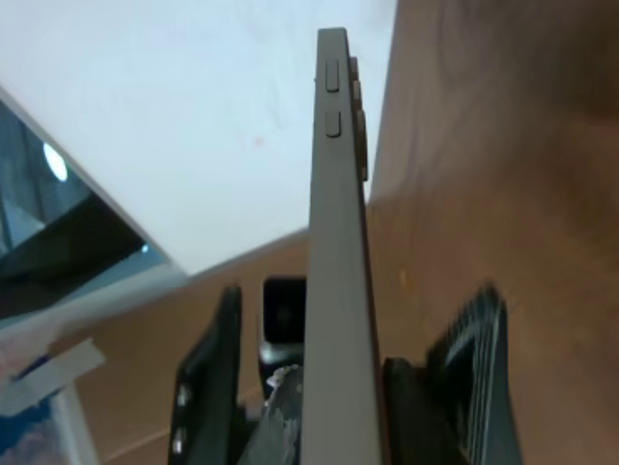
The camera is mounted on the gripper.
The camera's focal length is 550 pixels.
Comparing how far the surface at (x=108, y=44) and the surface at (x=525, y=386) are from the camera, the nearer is the surface at (x=108, y=44).
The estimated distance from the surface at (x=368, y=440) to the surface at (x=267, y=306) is 9.1in.
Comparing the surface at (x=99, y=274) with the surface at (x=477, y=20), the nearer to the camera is the surface at (x=477, y=20).
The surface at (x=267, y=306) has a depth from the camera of 11.5in.
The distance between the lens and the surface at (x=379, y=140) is 30.8in.
